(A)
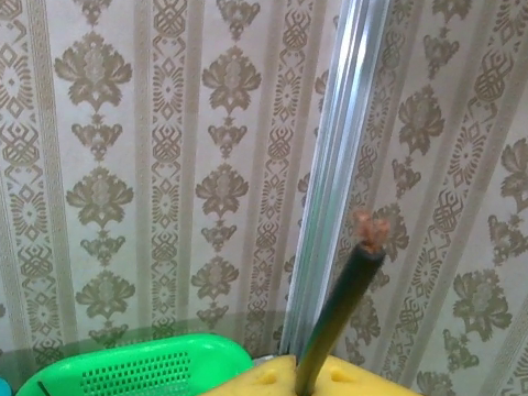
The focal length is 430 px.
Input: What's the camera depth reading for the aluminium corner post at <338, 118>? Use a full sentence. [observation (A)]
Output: Relative to the camera, the aluminium corner post at <338, 118> sits at a depth of 54.1 cm.
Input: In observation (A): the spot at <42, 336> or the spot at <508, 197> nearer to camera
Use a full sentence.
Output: Of the spot at <42, 336> and the spot at <508, 197>, nearest the camera position is the spot at <508, 197>.
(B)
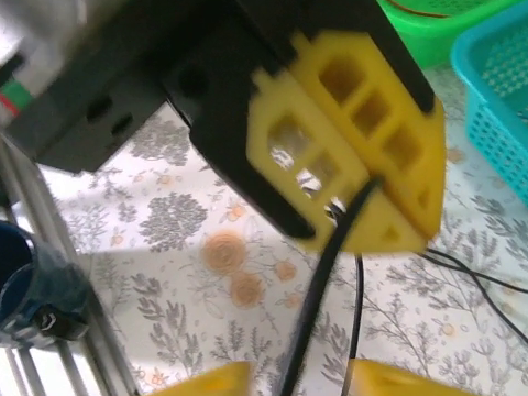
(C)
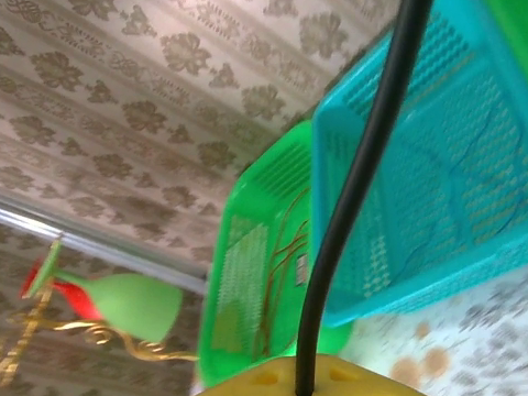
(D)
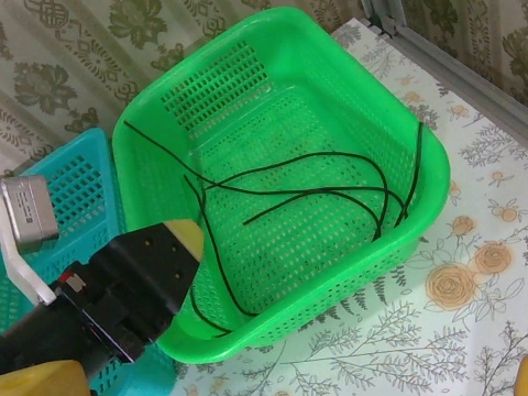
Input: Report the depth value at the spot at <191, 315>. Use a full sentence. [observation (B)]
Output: The spot at <191, 315> appears at a camera distance of 37.1 cm.
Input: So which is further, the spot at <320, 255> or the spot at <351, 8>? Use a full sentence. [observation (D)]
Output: Between the spot at <320, 255> and the spot at <351, 8>, the object deeper in the scene is the spot at <351, 8>.
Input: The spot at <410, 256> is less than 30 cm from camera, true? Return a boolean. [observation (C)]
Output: False
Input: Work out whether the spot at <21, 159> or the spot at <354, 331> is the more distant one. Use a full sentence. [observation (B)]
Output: Between the spot at <21, 159> and the spot at <354, 331>, the greater distance from the camera belongs to the spot at <21, 159>.
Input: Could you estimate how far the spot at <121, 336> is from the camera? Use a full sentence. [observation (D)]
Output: Measured from the camera, the spot at <121, 336> is 23.9 cm away.
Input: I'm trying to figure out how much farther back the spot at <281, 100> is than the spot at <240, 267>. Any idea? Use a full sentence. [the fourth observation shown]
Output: The spot at <281, 100> is more remote from the camera than the spot at <240, 267> by 11.5 cm.
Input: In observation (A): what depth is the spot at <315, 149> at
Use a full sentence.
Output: The distance from the camera to the spot at <315, 149> is 57.5 cm.
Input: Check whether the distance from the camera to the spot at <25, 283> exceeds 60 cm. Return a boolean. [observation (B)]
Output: False
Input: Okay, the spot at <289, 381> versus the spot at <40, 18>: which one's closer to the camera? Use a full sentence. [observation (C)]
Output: Between the spot at <40, 18> and the spot at <289, 381>, the nearer to the camera turns out to be the spot at <289, 381>.
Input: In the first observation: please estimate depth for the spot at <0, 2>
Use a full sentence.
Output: From the lens, the spot at <0, 2> is about 38.5 cm away.
